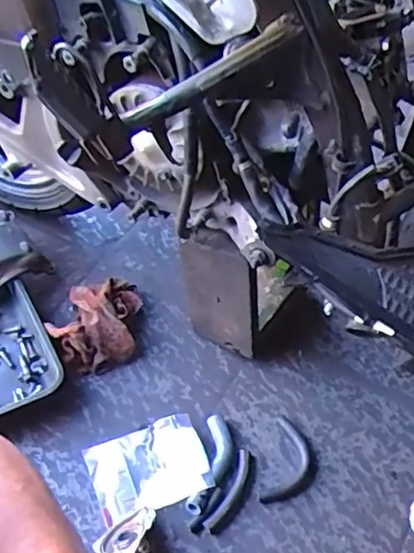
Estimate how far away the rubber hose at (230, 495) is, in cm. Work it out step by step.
Edge pixels: (250, 452), (209, 533)
Physical size ≈ 11.9 cm
Apparent size = sqrt((250 - 209)^2 + (533 - 452)^2) = 91 px
Focal length ≈ 600 px
Depth = focal length * physical size / apparent size = 600 * 11.9 / 91 = 78.5 cm
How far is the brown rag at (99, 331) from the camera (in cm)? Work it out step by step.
Edge pixels: (44, 325), (128, 325)
Physical size ≈ 12.8 cm
Apparent size = 128 - 44 = 84 px
Depth = focal length * physical size / apparent size = 600 * 12.8 / 84 = 91.4 cm
